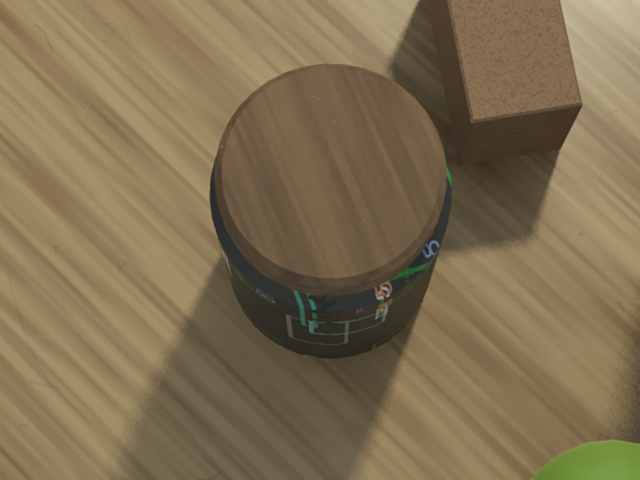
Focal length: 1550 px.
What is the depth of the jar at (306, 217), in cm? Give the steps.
Real span ≈ 6.5 cm
Edges: (219, 243), (449, 175)
Span in pixels = √((449 − 219)² + (243 − 175)²) = 240 px
Depth = focal length × real span / span in pixels = 1550 × 6.5 / 240 = 42.0 cm
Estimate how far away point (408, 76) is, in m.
0.517
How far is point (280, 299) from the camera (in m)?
0.411
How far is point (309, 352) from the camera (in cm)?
48.2
